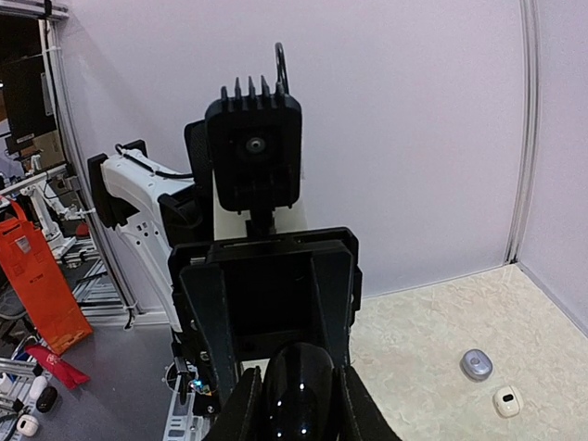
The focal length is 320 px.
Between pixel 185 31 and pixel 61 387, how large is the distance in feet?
2.52

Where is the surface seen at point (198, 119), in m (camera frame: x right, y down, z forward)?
(-0.178, -0.189, 0.553)

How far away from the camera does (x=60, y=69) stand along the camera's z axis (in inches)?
18.78

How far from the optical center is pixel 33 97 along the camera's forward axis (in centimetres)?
54.2

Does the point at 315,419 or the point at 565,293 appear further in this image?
the point at 565,293

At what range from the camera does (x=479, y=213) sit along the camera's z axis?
2.255 feet

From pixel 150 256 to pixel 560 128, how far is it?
0.84 meters

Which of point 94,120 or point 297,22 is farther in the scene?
point 94,120

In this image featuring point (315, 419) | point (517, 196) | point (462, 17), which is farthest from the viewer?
point (517, 196)

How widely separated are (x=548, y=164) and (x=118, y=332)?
109.8 cm

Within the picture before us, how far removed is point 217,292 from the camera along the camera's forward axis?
5.11 inches

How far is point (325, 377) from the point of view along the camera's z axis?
0.265ft

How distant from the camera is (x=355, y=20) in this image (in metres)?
0.49

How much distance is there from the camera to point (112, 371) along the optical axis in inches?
21.51

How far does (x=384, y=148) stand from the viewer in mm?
602

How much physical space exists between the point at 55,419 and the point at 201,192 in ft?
1.97

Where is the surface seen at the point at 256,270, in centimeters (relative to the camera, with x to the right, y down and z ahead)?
(-1.8, 2.4, 15.0)

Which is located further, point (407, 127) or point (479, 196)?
point (479, 196)

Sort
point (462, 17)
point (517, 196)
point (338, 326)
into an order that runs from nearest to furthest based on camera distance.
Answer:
point (338, 326), point (462, 17), point (517, 196)

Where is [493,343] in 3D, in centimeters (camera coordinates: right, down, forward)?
(38.8, 23.9, 49.8)

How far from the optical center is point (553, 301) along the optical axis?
546 mm

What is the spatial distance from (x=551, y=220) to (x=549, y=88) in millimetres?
304

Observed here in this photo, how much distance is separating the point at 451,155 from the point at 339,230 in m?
0.56
